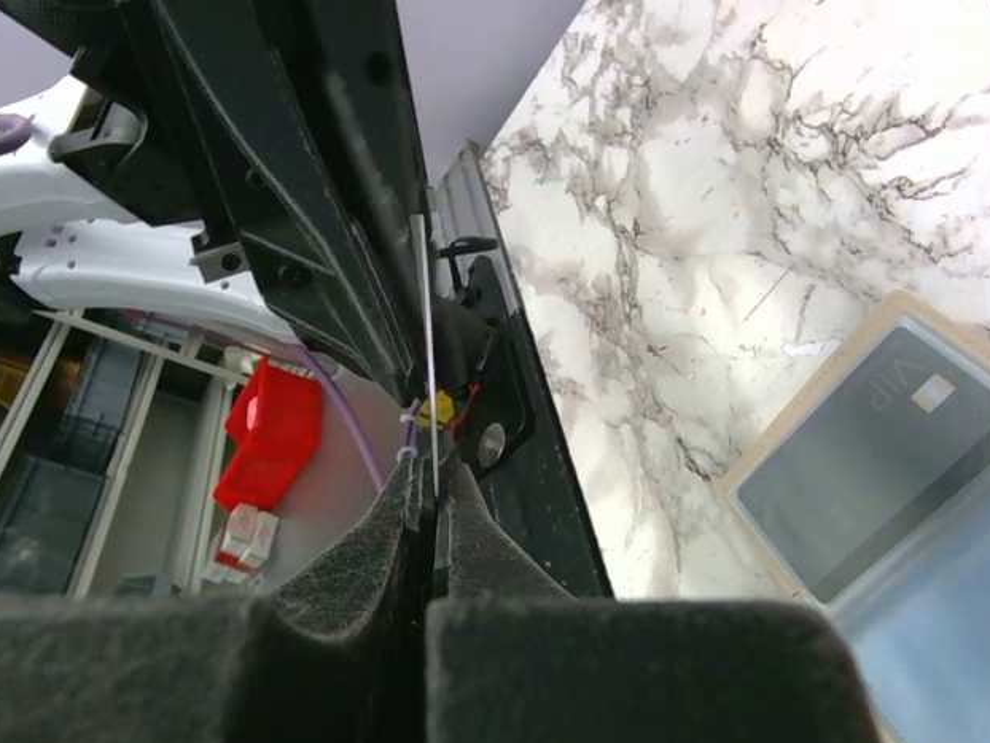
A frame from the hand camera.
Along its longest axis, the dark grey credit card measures 9 centimetres.
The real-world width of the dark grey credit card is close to 6 centimetres.
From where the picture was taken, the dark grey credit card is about 23 centimetres away.
